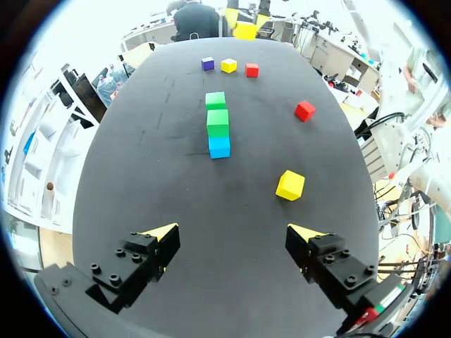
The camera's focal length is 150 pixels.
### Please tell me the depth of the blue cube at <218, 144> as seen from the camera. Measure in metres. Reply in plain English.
From the viewpoint of this photo, the blue cube at <218, 144> is 0.213 meters away.

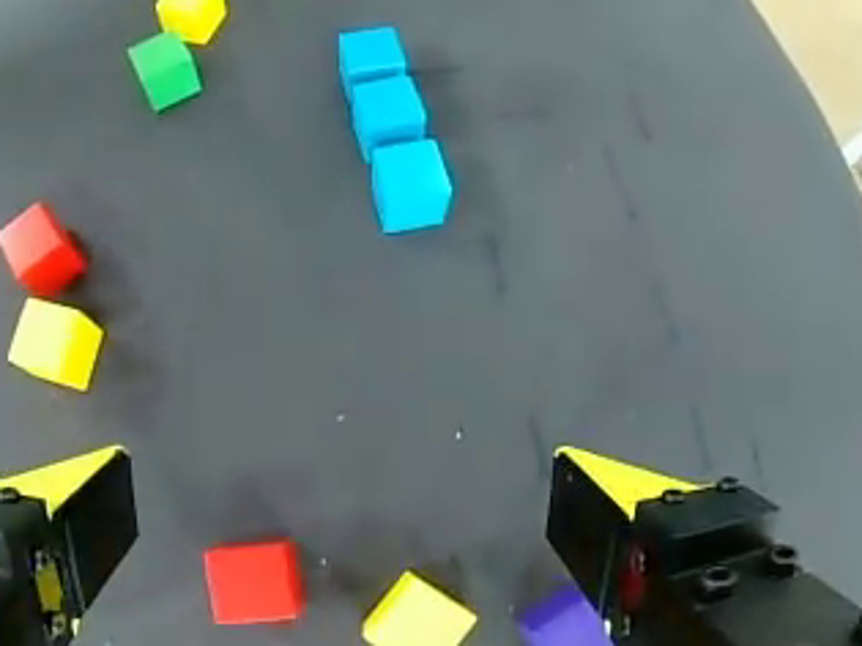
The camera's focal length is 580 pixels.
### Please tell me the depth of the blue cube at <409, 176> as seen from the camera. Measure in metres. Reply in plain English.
From the viewpoint of this photo, the blue cube at <409, 176> is 0.256 meters away.

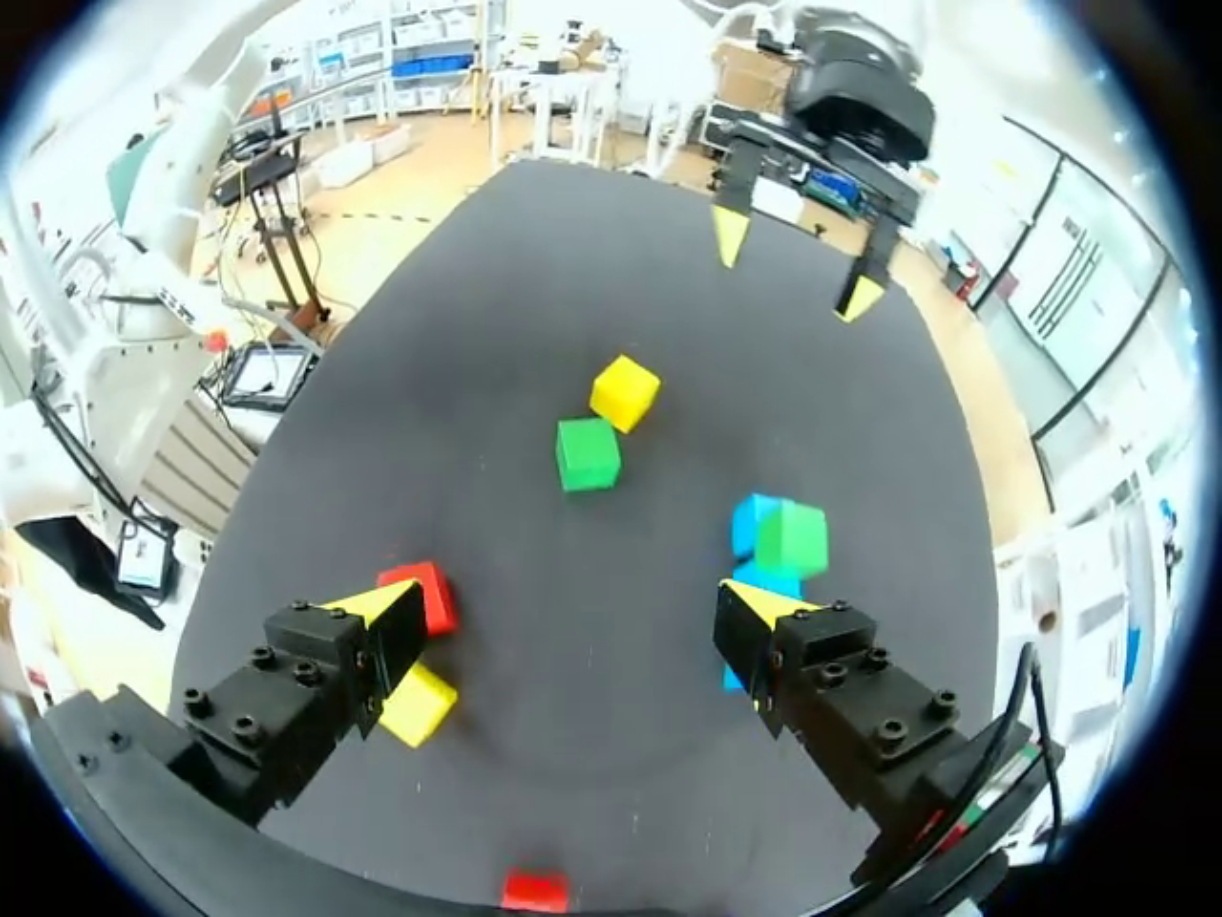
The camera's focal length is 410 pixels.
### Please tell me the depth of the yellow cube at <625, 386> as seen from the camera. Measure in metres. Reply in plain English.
From the viewpoint of this photo, the yellow cube at <625, 386> is 0.244 meters away.

